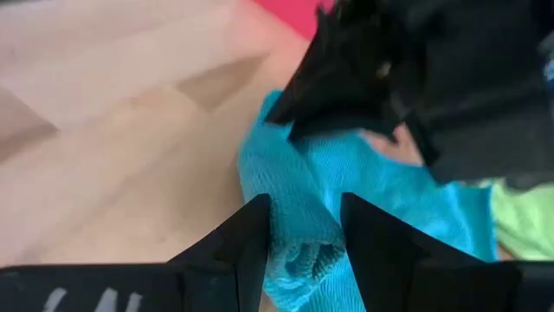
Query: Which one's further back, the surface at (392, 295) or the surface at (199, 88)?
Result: surface at (199, 88)
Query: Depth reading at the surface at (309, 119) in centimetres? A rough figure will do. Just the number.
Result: 18
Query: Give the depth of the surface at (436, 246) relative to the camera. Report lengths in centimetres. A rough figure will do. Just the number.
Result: 6
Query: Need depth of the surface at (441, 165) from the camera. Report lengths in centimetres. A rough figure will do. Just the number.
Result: 14
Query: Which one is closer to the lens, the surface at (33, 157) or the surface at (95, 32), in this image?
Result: surface at (33, 157)
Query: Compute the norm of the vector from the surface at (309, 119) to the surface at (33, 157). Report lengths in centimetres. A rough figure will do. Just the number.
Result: 14
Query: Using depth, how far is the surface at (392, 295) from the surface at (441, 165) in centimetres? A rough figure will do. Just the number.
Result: 10
